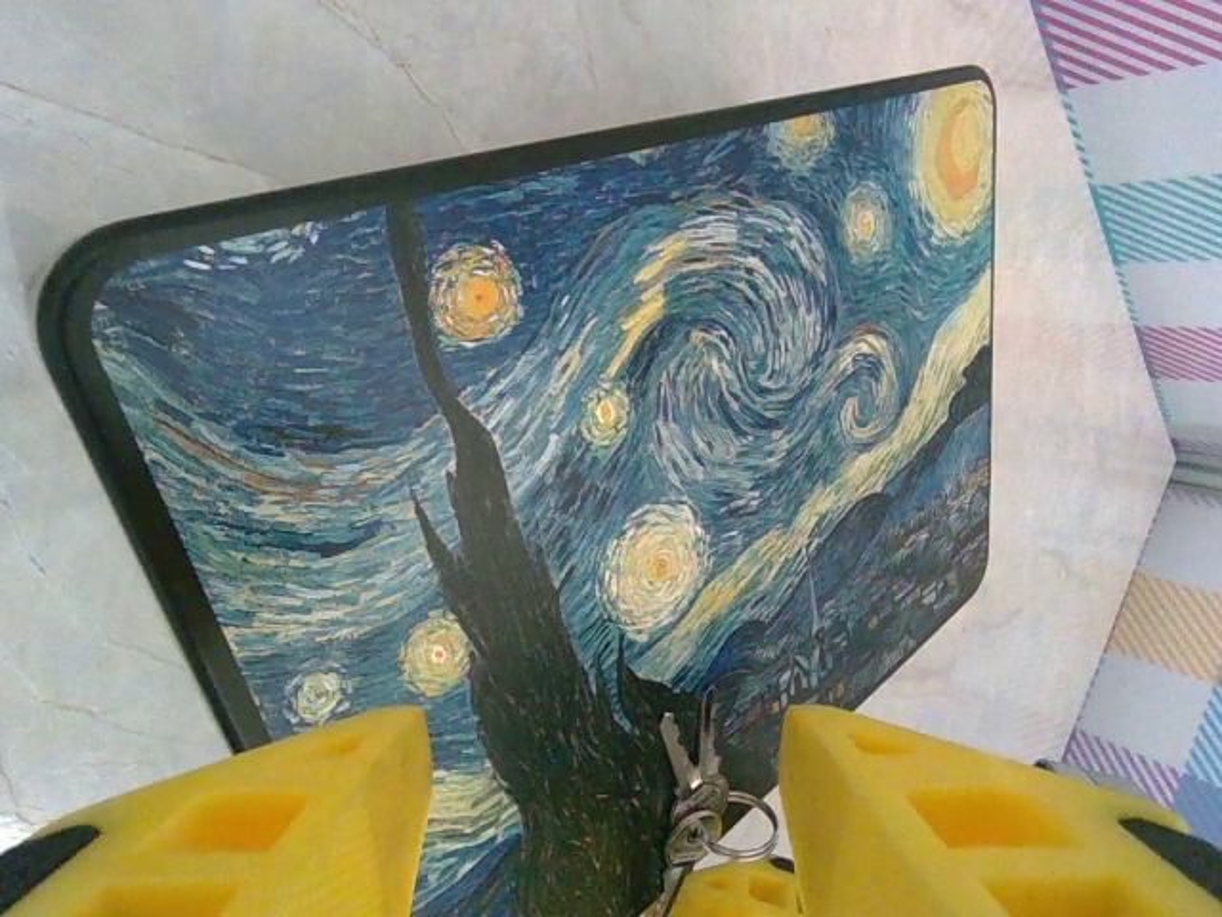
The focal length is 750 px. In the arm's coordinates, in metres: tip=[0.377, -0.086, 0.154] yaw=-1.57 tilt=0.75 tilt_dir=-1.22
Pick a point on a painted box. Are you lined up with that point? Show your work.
Painted box: pixel (631, 383)
Going straight down, the gripper lands at: (409, 618)
Offset right in the image ≈ 0.051 m
Offset up in the image ≈ 0.037 m
Image right, in the arm's axes = (cos(yaw), sin(yaw)) = (cos(-1.57), sin(-1.57)) = (0.001, -1.000)
Image up, in the arm's axes = (-sin(yaw), cos(yaw)) = (1.000, 0.001)
Move = offset right × image right + offset up × image up = 0.051 × (0.001, -1.000) + 0.037 × (1.000, 0.001) = (0.037, -0.051) m
Target = tip + move = (0.377, -0.086) + (0.037, -0.051) = (0.414, -0.137) m
Length of the move = √(0.037² + (-0.051)²) = 0.063 m
Lined up (within 0.02 m)? 0.063 ≥ 0.02, so no
